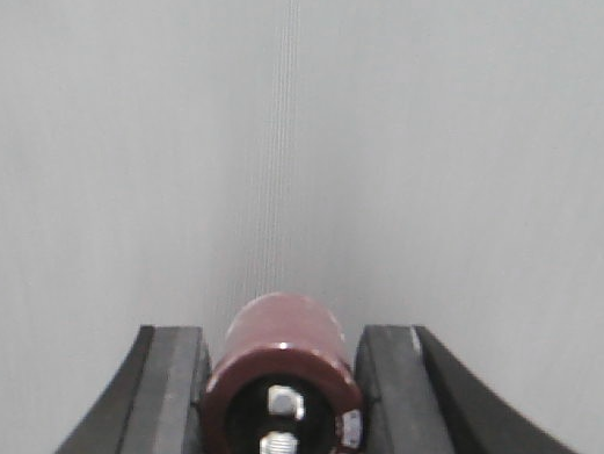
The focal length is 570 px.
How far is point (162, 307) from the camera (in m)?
0.286
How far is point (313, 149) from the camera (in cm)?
29.5
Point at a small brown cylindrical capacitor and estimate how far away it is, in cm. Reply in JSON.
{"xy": [283, 402], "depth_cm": 10.0}
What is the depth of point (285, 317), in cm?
11.2
